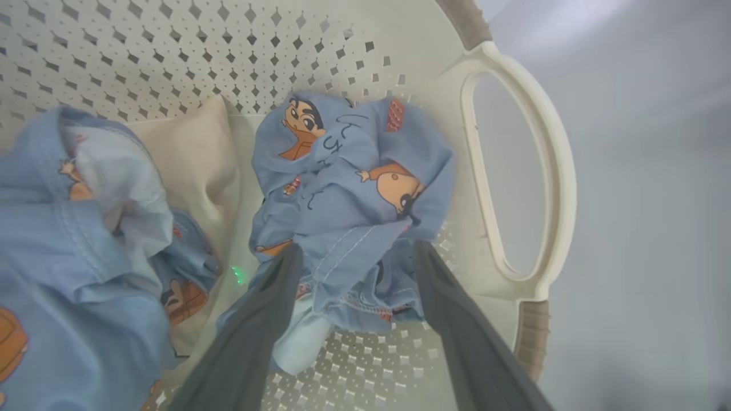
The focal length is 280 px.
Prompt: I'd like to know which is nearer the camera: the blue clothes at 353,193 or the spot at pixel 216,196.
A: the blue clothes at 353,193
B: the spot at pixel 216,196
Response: A

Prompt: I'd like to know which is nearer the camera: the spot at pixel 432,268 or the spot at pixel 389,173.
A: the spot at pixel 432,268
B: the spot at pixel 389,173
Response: A

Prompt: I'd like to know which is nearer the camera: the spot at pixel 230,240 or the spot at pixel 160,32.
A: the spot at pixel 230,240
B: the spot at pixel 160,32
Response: B

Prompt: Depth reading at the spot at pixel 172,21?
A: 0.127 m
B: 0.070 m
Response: A

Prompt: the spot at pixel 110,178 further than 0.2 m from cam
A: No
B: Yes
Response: A

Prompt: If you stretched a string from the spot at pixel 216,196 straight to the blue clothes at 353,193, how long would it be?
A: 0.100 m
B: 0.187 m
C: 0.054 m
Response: A

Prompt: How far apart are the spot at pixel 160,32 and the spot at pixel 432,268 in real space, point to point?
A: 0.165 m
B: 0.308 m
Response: A

